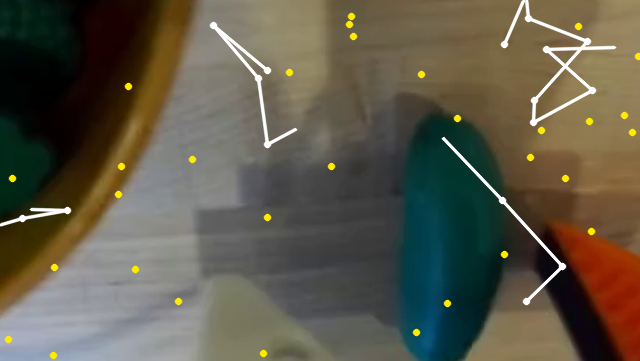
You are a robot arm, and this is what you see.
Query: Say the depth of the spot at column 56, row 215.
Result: 6.8 centimeters
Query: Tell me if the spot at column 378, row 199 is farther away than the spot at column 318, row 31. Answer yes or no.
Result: yes
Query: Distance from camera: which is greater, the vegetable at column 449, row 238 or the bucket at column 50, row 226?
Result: the vegetable
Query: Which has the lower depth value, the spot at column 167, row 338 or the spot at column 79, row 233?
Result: the spot at column 79, row 233
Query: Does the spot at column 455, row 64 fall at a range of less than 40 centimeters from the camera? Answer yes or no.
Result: yes
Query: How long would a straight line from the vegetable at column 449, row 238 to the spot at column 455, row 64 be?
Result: 5.1 centimeters
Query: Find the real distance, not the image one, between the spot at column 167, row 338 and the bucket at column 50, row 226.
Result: 14.4 centimeters
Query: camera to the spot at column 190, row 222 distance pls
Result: 17.8 centimeters
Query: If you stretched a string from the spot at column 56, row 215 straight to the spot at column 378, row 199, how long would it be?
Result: 12.6 centimeters
